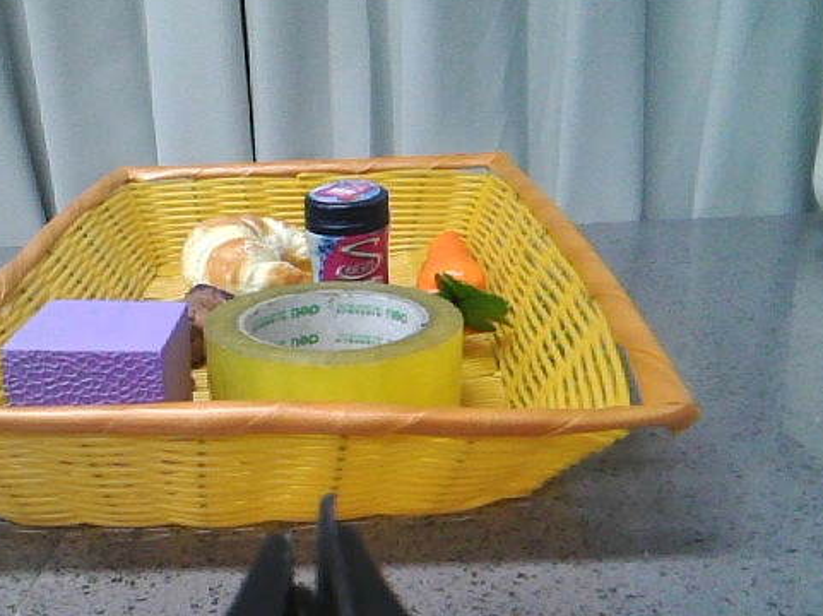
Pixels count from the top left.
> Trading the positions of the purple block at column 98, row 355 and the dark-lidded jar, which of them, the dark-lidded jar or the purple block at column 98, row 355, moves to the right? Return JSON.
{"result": "the purple block"}
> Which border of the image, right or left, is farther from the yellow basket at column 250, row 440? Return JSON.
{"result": "right"}
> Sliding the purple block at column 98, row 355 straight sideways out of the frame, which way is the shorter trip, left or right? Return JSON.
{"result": "left"}
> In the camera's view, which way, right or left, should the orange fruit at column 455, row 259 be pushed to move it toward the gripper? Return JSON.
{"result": "left"}
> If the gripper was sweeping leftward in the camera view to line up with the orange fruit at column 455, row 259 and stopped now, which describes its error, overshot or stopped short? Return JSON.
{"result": "overshot"}
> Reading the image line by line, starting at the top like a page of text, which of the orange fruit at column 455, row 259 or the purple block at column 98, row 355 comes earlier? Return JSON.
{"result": "the orange fruit"}
